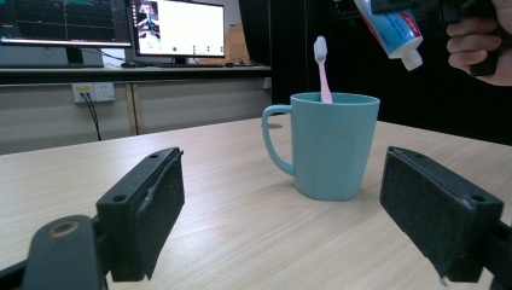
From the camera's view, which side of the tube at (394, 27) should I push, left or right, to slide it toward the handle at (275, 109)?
right
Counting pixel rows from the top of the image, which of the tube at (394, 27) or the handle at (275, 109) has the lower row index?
the tube
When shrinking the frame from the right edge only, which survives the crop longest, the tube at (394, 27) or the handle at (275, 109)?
the handle
